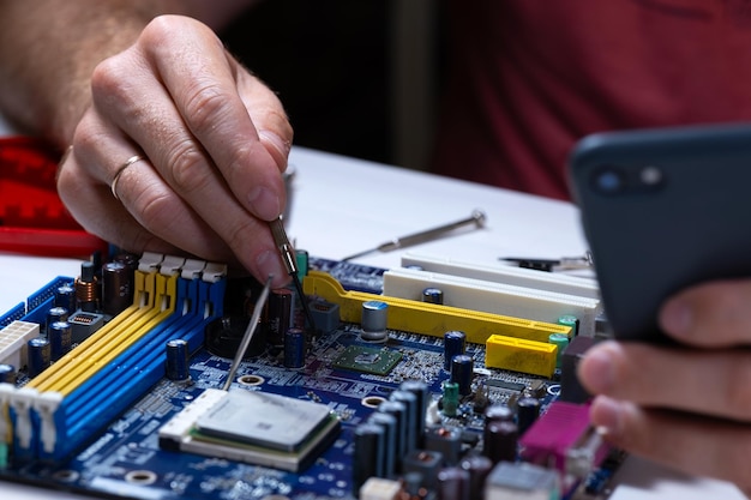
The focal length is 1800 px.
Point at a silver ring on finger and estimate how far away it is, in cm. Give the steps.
Location: (120, 173)
Edges: (112, 194), (134, 155)
Size in the image = √((134 - 112)² + (194 - 155)²) = 45 px
Physical size ≈ 1.6 cm
Distance from the camera = focal length × physical size / size in the image = 1800 × 1.6 / 45 = 64.0 cm
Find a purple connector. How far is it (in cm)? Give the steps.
Location: (564, 440)
Edges: (526, 432), (608, 451)
Size in the image = √((608 - 526)² + (451 - 432)²) = 84 px
Physical size ≈ 2.4 cm
Distance from the camera = focal length × physical size / size in the image = 1800 × 2.4 / 84 = 51.4 cm
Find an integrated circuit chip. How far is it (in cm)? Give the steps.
Location: (251, 427)
Edges: (162, 427), (337, 429)
Size in the image = √((337 - 162)² + (429 - 427)²) = 175 px
Physical size ≈ 5.1 cm
Distance from the camera = focal length × physical size / size in the image = 1800 × 5.1 / 175 = 52.5 cm
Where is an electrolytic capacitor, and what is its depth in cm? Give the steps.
Location: (367, 453)
Edges: (355, 494), (371, 423)
Size in the image = √((371 - 355)² + (494 - 423)²) = 73 px
Physical size ≈ 2.0 cm
Distance from the camera = focal length × physical size / size in the image = 1800 × 2.0 / 73 = 49.3 cm
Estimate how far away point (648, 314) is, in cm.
48.0
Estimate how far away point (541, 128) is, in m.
0.837
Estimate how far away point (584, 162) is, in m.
0.452
